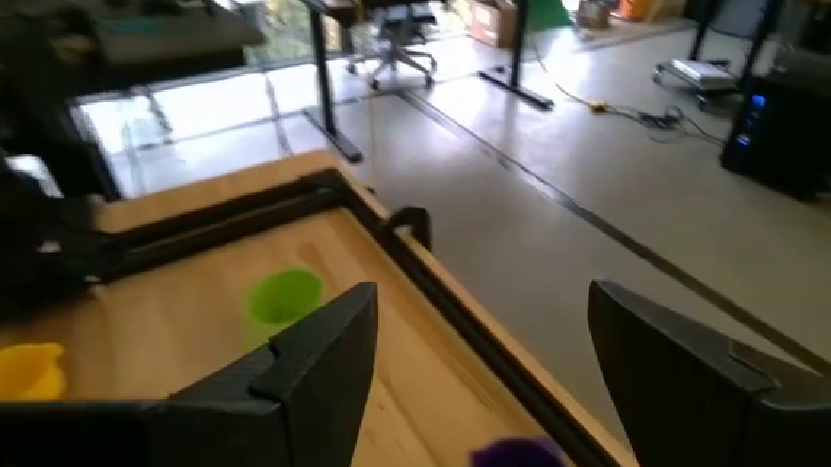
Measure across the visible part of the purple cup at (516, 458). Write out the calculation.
True size ≈ 6.7 cm
Edge pixels: (470, 458), (562, 458)
Size in the image = 562 − 470 = 92 px
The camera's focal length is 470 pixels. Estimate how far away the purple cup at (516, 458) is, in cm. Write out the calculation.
Depth = focal length × true size / size in the image = 470 × 6.7 / 92 = 34.2 cm
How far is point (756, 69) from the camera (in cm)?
352.5
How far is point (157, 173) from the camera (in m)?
2.39
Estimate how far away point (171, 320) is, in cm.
50.6
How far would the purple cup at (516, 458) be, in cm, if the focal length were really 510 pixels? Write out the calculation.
Depth = focal length × true size / size in the image = 510 × 6.7 / 92 = 37.1 cm
